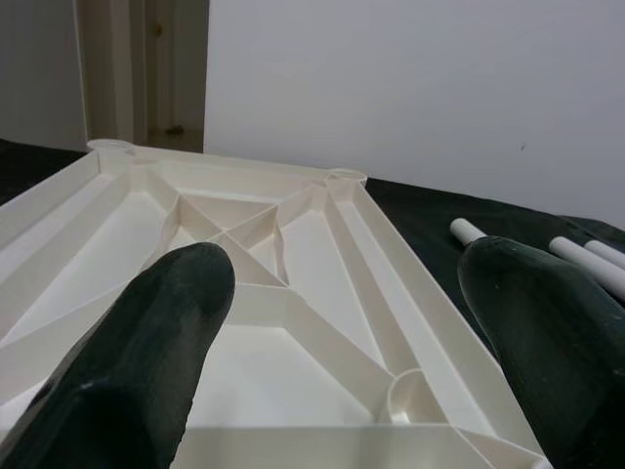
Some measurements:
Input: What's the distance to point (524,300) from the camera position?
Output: That's 7.5 cm.
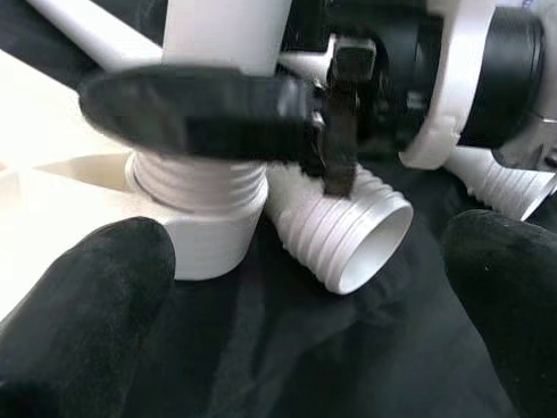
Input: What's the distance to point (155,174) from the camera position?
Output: That's 16.3 cm.
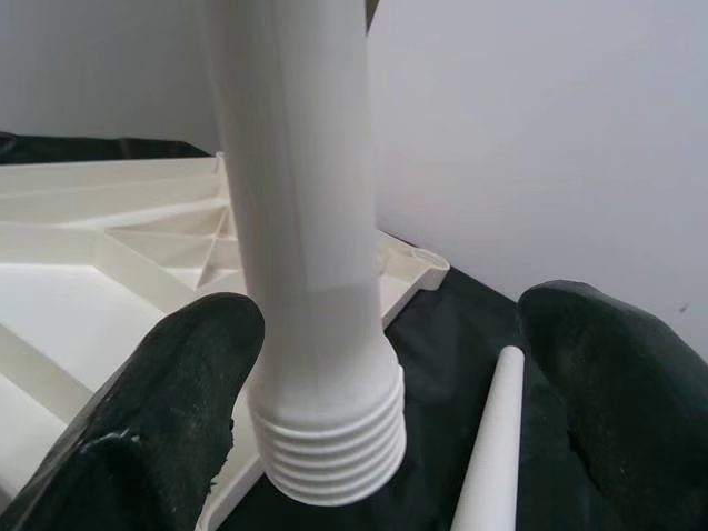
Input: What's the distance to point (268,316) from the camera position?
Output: That's 11.3 cm.
